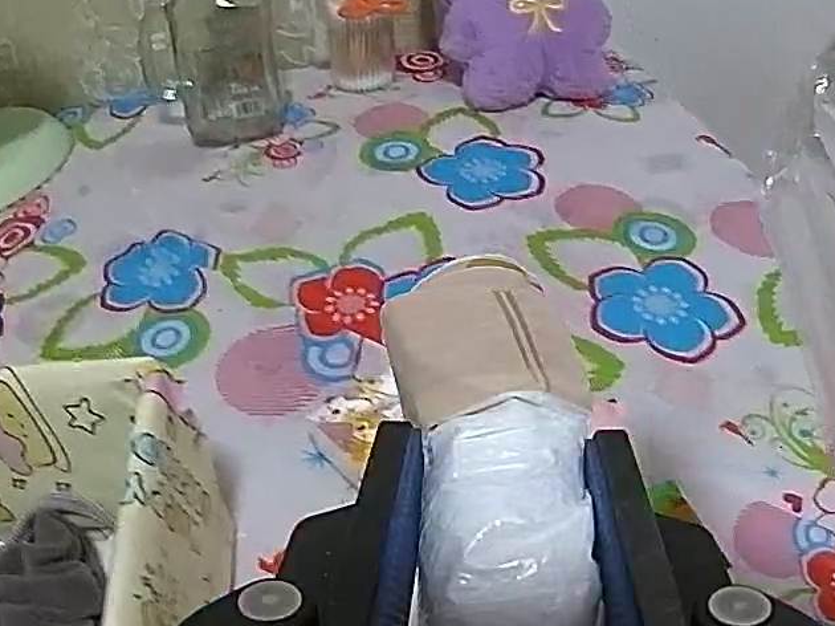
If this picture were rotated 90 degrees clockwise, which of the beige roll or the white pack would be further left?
the white pack

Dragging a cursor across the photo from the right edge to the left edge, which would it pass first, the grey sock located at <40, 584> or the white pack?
the white pack

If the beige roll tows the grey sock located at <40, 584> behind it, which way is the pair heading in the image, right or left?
right

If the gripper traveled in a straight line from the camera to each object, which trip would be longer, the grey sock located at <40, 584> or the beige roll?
the grey sock

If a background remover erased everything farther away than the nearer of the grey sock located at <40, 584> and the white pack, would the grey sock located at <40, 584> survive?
no

